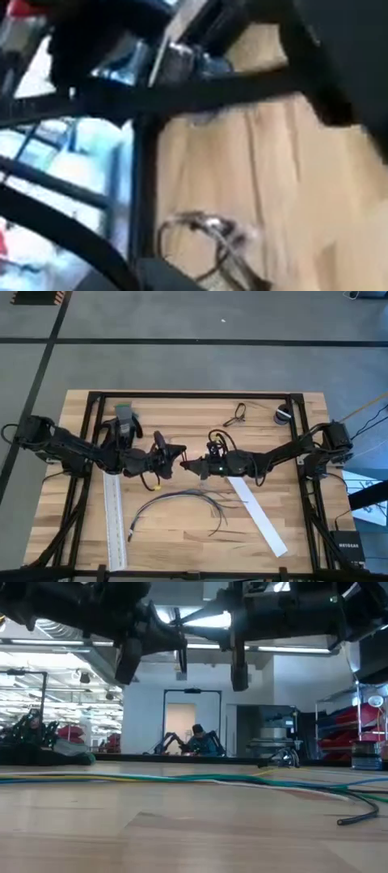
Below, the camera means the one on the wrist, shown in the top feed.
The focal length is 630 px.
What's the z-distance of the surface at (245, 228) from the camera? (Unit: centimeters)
44.1
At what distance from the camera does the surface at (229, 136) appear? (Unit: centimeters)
51.8
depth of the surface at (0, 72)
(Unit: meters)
1.926
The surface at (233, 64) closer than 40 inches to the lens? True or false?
True.
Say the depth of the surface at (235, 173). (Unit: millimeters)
486
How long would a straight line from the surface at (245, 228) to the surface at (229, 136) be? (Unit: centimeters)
10.0
